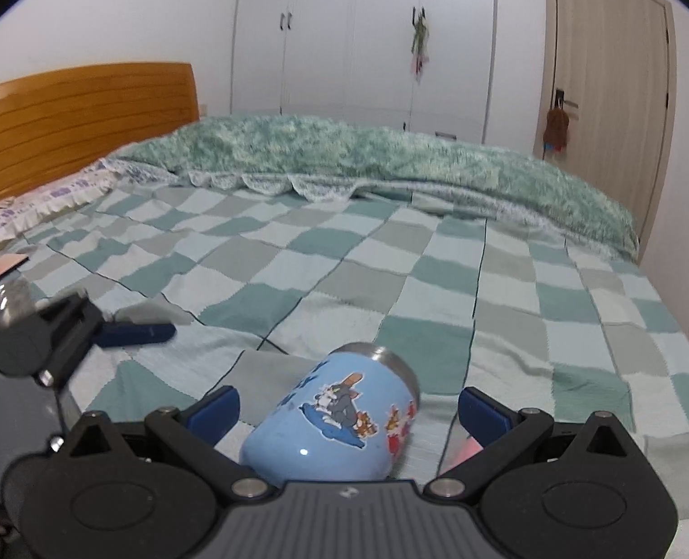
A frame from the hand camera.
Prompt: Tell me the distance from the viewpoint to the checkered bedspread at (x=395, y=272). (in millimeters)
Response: 480 millimeters

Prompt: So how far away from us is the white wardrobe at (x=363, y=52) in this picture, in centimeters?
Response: 172.9 centimeters

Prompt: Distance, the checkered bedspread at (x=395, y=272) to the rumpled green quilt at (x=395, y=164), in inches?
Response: 17.9 inches

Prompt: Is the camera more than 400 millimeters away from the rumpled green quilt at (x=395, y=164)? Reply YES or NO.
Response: YES

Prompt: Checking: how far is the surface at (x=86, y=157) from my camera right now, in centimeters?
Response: 114.7 centimeters

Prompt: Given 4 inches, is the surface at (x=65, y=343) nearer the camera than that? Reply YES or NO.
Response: NO

